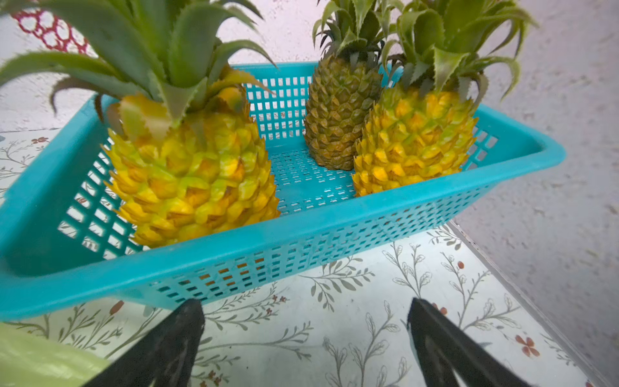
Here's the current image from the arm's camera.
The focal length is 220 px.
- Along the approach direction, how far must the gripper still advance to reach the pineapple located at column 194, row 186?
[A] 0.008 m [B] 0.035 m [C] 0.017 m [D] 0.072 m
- [B]
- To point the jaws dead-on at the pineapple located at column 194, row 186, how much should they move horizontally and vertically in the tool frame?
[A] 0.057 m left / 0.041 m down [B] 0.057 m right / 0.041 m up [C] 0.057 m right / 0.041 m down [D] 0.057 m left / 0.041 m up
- [D]
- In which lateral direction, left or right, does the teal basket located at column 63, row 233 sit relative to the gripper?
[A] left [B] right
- [A]
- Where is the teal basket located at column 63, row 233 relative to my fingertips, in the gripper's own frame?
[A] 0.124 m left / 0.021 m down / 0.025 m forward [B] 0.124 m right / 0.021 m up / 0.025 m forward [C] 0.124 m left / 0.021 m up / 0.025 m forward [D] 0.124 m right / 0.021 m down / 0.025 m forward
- [C]
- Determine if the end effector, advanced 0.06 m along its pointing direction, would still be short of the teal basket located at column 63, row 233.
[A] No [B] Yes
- [A]
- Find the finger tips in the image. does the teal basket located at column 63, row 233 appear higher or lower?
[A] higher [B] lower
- [A]
